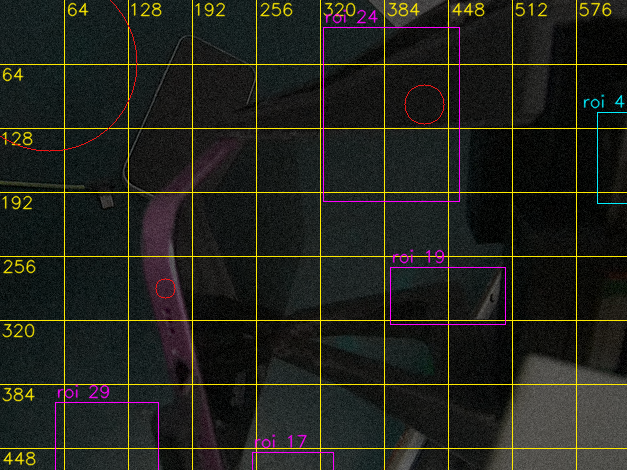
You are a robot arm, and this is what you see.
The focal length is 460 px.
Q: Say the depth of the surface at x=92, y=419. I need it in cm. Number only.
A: 24.5
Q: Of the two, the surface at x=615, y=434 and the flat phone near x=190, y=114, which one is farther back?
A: flat phone near x=190, y=114
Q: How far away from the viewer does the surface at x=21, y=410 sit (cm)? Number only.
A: 22.6
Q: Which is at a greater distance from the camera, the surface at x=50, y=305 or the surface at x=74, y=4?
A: surface at x=74, y=4
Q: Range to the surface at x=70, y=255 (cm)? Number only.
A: 27.1
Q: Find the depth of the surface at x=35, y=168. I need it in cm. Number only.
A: 27.9
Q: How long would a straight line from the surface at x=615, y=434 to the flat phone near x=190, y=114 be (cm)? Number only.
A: 34.0
